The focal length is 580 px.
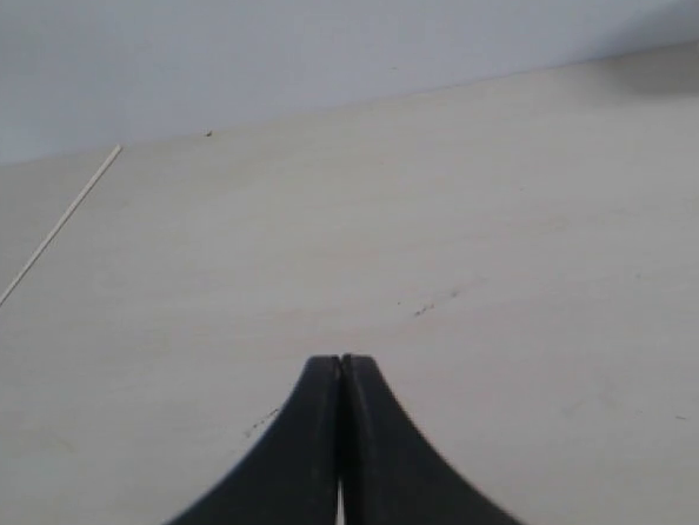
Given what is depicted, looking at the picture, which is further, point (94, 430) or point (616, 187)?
point (616, 187)

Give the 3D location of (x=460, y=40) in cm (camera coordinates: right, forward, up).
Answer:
(11.5, 59.6, 22.9)

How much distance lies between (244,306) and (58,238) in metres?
0.25

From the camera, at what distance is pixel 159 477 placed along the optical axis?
1.040ft

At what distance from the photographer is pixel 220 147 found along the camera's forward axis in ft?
2.10

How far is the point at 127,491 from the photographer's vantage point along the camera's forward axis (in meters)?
0.31

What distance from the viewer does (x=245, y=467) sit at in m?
0.08

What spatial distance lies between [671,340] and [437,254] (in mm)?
154

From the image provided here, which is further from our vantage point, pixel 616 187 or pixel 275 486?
pixel 616 187

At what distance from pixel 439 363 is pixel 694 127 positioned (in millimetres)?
313

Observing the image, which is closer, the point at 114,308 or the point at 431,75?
the point at 114,308

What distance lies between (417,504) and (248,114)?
0.63m

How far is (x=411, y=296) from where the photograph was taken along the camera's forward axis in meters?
0.39

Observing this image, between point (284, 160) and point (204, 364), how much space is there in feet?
0.88

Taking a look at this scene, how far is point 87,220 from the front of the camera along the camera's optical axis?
0.57 metres

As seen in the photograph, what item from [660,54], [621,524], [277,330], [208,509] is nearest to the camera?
[208,509]

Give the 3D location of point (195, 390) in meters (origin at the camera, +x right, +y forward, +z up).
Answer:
(-0.095, 0.361, -0.079)

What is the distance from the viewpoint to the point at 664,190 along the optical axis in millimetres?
419

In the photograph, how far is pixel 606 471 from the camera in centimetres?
26.9

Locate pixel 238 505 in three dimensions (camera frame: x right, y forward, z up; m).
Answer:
(-0.013, 0.067, -0.028)

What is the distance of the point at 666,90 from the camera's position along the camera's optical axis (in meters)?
0.53

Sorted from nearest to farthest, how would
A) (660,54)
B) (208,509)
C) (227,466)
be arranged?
(208,509), (227,466), (660,54)

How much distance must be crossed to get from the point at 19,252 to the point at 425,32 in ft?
1.48
